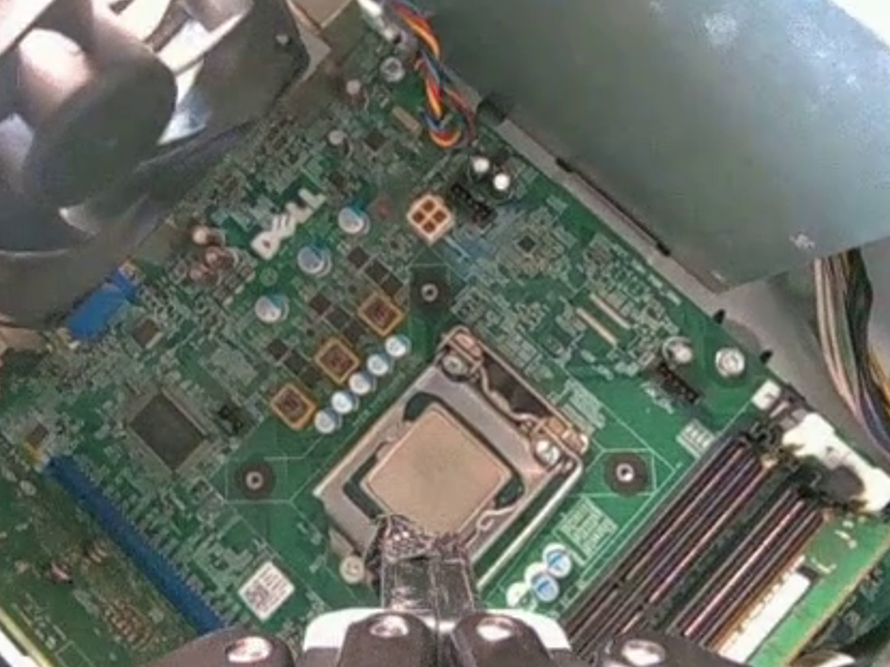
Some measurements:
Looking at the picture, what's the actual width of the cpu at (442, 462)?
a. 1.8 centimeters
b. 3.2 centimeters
b. 3.2 centimeters
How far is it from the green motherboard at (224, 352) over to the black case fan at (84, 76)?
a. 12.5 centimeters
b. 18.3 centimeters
a. 12.5 centimeters
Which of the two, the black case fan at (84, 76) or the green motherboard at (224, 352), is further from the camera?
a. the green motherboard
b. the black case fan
a. the green motherboard
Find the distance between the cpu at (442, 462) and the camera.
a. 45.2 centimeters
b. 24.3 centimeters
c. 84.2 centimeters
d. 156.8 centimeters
b. 24.3 centimeters
